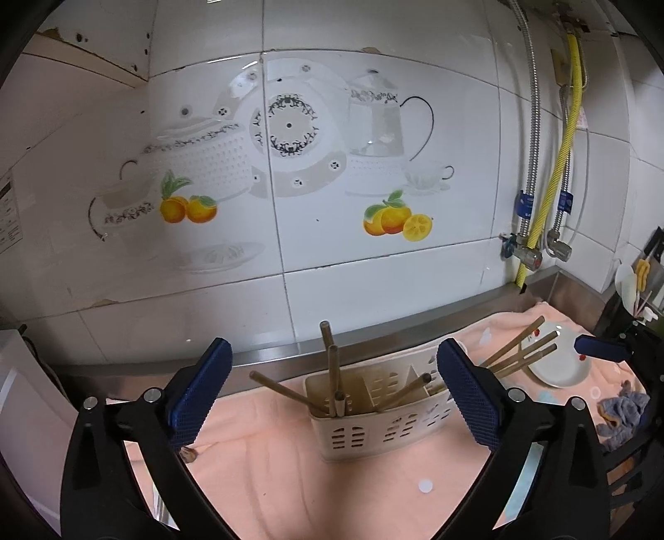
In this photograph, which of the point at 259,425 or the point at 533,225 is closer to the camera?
the point at 259,425

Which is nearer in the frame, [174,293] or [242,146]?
[242,146]

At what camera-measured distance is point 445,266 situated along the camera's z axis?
1.186 feet

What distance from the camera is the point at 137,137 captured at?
0.18 metres

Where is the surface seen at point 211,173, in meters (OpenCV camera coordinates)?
(-0.124, -0.096, 0.223)

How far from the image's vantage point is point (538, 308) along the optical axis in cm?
43.5

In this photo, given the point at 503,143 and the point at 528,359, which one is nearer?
the point at 528,359

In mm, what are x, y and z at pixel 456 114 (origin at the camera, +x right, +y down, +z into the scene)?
(157, -199, 259)

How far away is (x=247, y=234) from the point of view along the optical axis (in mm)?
262

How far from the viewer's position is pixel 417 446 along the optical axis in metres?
0.29

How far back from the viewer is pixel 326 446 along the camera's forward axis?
250 millimetres

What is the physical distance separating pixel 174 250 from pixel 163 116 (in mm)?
147

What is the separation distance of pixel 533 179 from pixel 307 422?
513 mm

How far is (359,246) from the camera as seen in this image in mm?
306

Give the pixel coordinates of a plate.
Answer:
[560, 362]

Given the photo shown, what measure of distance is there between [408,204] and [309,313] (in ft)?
0.61

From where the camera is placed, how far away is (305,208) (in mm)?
268

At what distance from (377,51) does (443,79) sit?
95 millimetres
